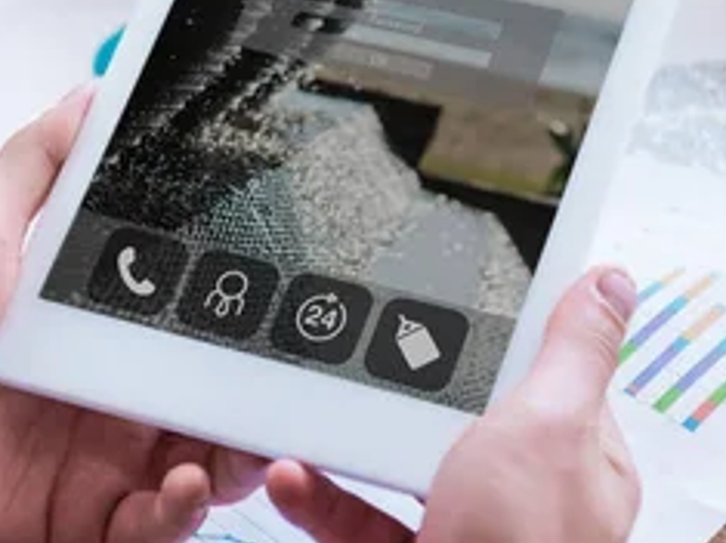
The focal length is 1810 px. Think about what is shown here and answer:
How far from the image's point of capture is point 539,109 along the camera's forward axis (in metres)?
0.54

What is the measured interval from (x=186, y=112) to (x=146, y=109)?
0.04 ft

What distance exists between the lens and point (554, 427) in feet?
1.60

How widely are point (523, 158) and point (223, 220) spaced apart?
0.09m

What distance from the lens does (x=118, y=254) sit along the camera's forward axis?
1.78 ft

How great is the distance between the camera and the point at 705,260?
0.62 meters

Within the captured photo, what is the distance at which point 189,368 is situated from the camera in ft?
1.72

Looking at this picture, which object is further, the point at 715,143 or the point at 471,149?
the point at 715,143

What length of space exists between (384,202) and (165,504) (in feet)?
0.36

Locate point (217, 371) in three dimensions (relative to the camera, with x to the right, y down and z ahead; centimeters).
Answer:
(-4, 3, 52)

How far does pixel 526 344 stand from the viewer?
515mm

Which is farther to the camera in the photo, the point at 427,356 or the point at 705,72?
the point at 705,72

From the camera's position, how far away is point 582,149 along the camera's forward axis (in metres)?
0.54

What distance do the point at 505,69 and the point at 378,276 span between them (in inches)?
3.0

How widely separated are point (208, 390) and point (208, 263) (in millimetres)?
41

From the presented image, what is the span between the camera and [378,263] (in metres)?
0.53

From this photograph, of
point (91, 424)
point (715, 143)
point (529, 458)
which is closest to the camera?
point (529, 458)

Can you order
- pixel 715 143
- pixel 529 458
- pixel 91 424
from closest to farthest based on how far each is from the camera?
1. pixel 529 458
2. pixel 91 424
3. pixel 715 143

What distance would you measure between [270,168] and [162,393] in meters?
0.08

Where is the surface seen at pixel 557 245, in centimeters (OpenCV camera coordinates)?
(6, -1, 53)

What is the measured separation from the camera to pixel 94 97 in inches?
22.7

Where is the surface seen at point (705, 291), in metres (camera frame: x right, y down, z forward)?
(0.12, 0.01, 0.61)

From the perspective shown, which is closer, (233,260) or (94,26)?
(233,260)
